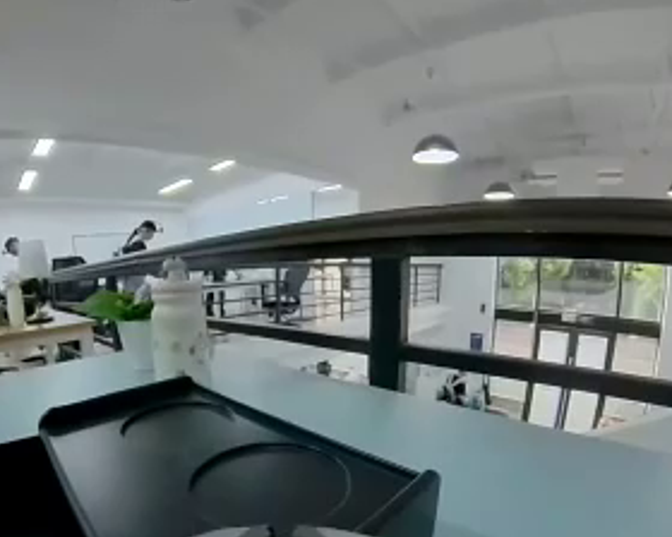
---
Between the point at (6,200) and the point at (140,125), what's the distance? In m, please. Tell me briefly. Estimated: 2.69 m.
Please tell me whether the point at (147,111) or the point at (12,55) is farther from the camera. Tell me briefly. Looks like the point at (147,111).
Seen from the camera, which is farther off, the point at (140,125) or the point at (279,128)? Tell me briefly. the point at (279,128)
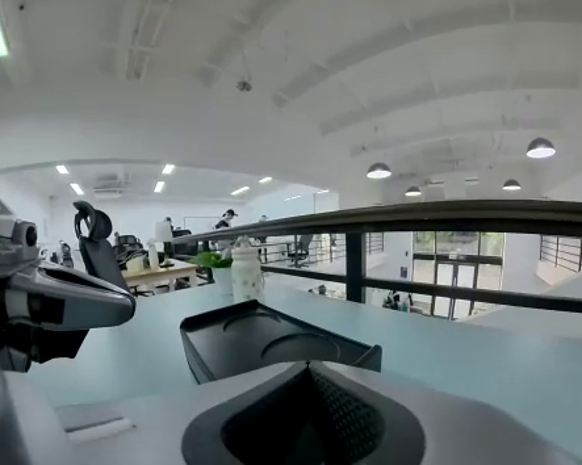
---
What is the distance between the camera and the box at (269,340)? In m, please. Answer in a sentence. That's 0.22 m.
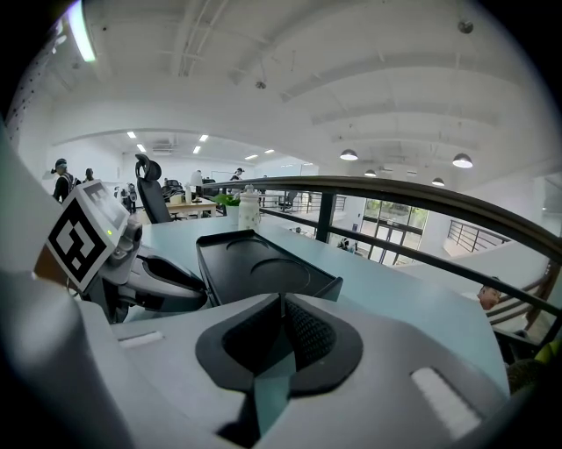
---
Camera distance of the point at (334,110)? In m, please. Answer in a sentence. It's about 3.06 m away.
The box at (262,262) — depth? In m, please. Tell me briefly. Maybe 0.21 m.
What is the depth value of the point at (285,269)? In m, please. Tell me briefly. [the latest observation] Looks like 0.19 m.
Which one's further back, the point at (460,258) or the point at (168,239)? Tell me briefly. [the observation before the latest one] The point at (460,258), I'd say.
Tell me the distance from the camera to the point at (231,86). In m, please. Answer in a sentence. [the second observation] The camera is 3.24 m from the point at (231,86).
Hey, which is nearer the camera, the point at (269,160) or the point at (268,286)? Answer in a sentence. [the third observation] It's the point at (268,286).
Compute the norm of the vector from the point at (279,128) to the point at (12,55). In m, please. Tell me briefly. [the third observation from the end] Just about 2.85 m.
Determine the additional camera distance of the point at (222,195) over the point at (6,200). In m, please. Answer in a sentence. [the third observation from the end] The point at (222,195) sits 1.97 m further back.
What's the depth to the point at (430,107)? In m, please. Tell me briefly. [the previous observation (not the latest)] Close to 3.27 m.
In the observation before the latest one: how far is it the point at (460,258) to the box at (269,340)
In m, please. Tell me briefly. Best guess: 6.33 m.
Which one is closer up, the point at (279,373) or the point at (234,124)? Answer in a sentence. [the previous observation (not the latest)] The point at (279,373) is closer to the camera.
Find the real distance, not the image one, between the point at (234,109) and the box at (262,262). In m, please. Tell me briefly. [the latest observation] Around 3.79 m.
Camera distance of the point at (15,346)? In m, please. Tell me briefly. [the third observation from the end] Depth: 1.11 m.
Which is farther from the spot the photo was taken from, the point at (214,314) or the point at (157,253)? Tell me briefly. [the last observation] Farther: the point at (157,253)
